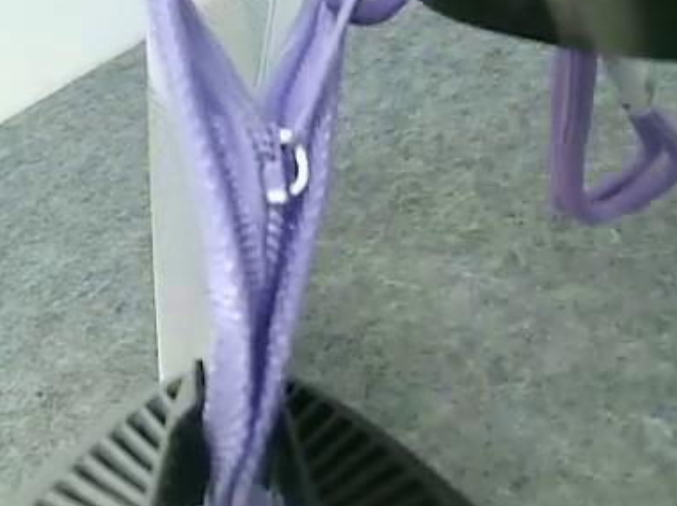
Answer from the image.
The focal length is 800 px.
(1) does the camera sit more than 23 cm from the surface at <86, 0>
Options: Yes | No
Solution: Yes
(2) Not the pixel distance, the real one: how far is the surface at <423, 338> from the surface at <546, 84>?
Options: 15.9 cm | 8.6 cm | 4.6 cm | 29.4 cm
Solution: 15.9 cm
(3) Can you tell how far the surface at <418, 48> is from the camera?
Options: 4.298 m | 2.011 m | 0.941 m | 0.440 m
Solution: 0.440 m
